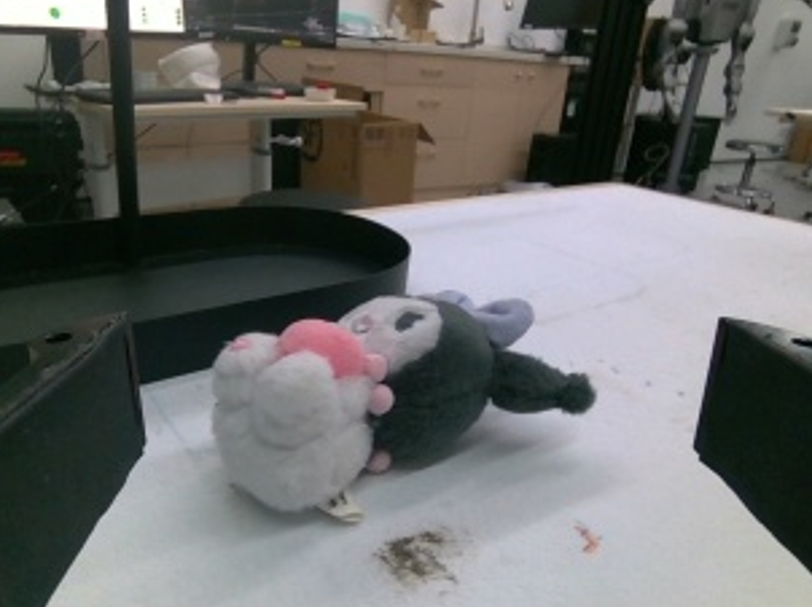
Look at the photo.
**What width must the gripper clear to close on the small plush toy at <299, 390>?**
4.8 cm or so.

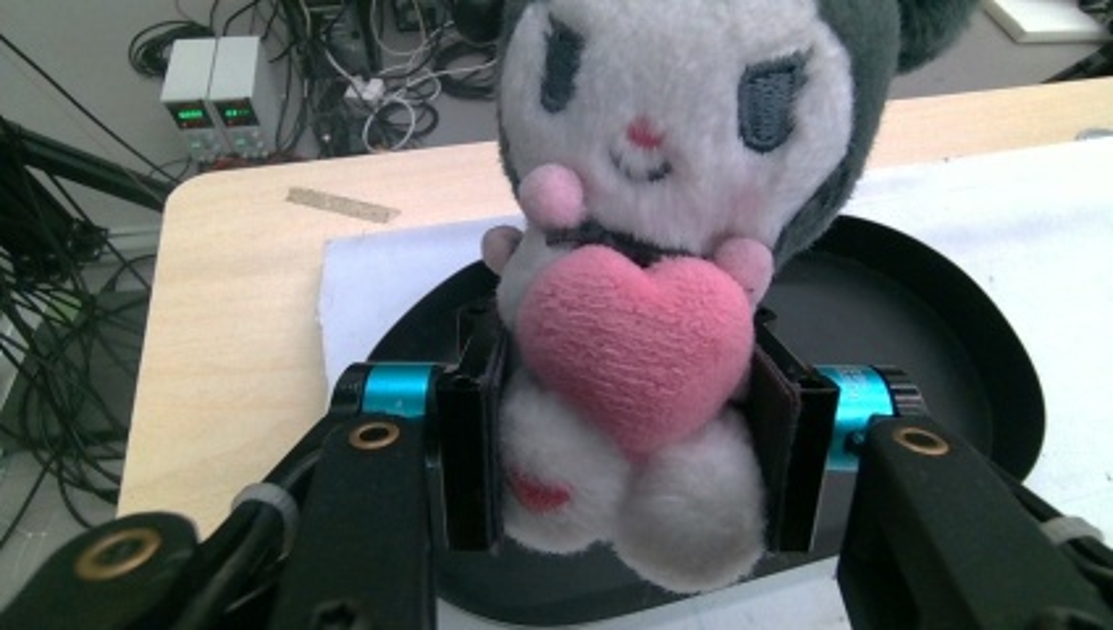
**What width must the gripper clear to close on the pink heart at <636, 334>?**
3.2 cm or so.

